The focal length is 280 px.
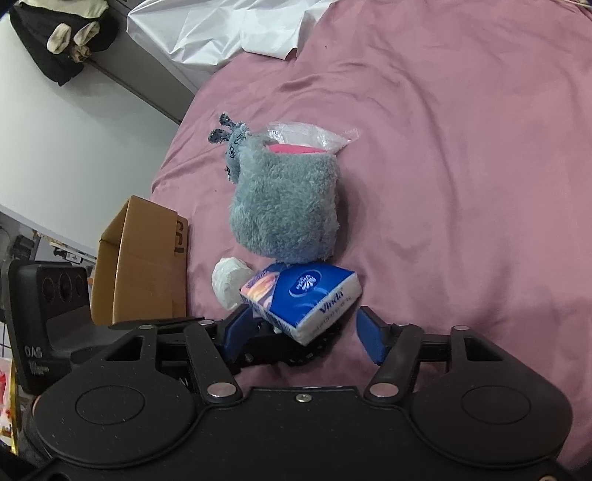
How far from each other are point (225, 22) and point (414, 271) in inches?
29.43

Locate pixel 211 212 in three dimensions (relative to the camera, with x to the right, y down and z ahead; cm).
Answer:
(-11.2, -3.9, 32.5)

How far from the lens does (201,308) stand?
28.2 cm

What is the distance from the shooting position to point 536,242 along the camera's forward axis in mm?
114

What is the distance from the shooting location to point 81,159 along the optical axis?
981mm

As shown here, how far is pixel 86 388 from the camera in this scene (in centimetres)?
4.4

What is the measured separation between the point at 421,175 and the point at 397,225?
38 millimetres

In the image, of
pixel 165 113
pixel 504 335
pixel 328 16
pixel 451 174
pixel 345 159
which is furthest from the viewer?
pixel 165 113

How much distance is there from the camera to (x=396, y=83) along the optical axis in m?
0.20

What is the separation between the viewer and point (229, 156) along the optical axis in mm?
207

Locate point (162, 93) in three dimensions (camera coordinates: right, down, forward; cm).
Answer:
(-76.5, -82.4, 120.6)

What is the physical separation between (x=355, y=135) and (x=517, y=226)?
148 millimetres

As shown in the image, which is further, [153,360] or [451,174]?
[451,174]

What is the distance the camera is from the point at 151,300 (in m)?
0.26

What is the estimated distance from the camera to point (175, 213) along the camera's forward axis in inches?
13.14

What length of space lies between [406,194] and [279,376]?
152 millimetres

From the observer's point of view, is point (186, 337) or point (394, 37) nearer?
point (186, 337)

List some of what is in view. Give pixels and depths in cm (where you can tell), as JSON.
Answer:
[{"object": "grey pouch", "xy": [285, 207], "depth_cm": 14.3}, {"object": "clear plastic bag", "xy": [310, 134]}, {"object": "tissue pack", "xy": [307, 300], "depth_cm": 14.9}, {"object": "cardboard box", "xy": [144, 258], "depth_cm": 27.5}]
